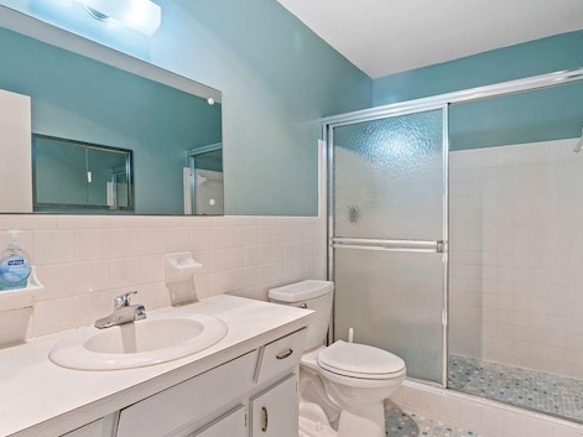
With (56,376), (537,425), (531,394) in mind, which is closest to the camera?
(56,376)

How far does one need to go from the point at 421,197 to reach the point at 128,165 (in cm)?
156

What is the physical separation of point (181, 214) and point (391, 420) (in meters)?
1.65

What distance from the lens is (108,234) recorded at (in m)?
1.34

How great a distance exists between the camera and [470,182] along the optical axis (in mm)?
2585

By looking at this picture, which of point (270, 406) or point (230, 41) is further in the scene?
point (230, 41)

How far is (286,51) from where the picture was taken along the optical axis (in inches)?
85.3

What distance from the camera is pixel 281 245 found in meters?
2.09

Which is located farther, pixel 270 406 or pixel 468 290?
pixel 468 290

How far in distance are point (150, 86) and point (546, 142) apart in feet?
8.28

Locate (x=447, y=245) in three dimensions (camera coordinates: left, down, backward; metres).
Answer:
(-0.94, 0.16, -1.95)

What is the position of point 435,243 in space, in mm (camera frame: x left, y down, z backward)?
(-874, 150, -1985)

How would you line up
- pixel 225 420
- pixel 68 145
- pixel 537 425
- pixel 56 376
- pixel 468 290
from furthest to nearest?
1. pixel 468 290
2. pixel 537 425
3. pixel 68 145
4. pixel 225 420
5. pixel 56 376

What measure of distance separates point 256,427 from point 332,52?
242 centimetres

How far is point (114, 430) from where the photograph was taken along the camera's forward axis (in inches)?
31.8

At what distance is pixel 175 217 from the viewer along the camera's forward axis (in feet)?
5.05

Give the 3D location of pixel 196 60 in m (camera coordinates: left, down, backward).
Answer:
(0.43, -0.73, -1.67)

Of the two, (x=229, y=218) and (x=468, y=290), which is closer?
(x=229, y=218)

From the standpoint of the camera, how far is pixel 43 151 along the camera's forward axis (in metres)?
1.22

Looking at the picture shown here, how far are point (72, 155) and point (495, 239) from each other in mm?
2639

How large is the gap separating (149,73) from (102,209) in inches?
23.4

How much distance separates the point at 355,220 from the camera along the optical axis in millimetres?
2357

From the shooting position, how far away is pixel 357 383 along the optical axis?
161 centimetres
